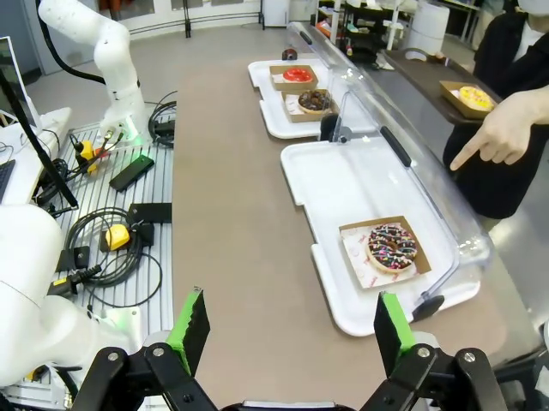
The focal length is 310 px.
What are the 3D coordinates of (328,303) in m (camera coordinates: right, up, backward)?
(0.092, -0.154, -0.507)

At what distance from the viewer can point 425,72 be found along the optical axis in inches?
28.34

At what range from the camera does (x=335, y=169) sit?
697mm

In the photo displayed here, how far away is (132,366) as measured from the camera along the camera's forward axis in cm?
9.0

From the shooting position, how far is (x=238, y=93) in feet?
3.026

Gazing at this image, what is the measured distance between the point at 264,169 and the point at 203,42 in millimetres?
3511

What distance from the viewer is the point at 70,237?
71.9 centimetres

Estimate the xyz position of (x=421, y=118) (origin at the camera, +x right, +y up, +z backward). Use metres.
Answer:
(1.308, 0.847, -2.460)

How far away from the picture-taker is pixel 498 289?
1.433 metres

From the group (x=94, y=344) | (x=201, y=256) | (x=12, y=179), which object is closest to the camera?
(x=94, y=344)

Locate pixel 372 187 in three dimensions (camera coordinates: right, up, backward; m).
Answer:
(0.218, 0.057, -0.667)

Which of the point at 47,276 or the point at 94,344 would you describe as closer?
the point at 47,276

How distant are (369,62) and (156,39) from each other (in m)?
2.835

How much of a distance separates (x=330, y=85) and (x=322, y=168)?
19.3 centimetres

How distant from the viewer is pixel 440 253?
557 mm

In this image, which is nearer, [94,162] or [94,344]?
[94,344]

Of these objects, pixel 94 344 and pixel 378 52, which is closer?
pixel 94 344

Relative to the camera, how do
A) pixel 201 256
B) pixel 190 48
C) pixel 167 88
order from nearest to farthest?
1. pixel 201 256
2. pixel 167 88
3. pixel 190 48

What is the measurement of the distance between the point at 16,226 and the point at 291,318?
0.434 metres

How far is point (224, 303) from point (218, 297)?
0.016 metres

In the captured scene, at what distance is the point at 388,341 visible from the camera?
11.4 cm

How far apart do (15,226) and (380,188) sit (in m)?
0.680

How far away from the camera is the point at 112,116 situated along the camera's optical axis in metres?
0.934
